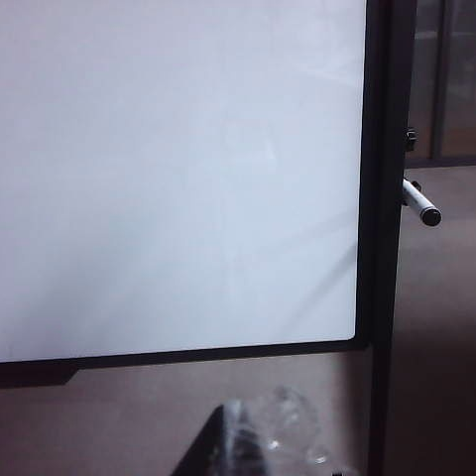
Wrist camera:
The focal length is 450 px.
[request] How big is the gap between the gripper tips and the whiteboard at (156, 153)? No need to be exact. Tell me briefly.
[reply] Straight-line range from the fingertips to the whiteboard: 35 centimetres.
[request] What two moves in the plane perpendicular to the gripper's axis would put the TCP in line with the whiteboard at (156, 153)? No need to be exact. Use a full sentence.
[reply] To line the gripper up with the whiteboard at (156, 153) in its own frame, it should move 10 centimetres to the left and 7 centimetres down.
